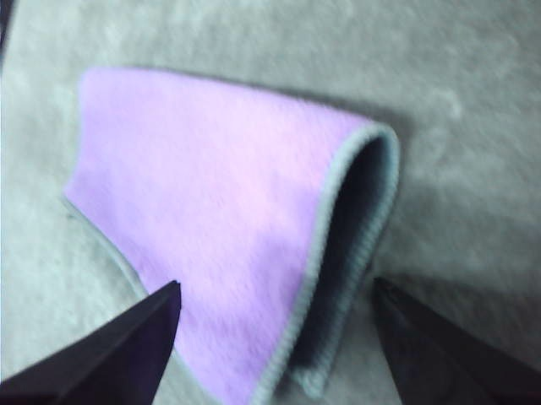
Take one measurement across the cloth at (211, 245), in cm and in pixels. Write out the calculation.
Physical span ≈ 11.8 cm
Endpoints: (184, 362), (249, 88)
Span in pixels = √((249 − 184)² + (362 − 88)²) = 282 px
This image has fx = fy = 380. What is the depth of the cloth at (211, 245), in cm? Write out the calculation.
Depth = focal length × physical span / span in pixels = 380 × 11.8 / 282 = 15.9 cm
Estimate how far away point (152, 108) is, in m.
0.23
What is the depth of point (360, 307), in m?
0.13
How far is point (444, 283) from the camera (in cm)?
11.2
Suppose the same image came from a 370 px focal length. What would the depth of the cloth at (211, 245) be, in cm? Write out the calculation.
Depth = focal length × physical span / span in pixels = 370 × 11.8 / 282 = 15.5 cm
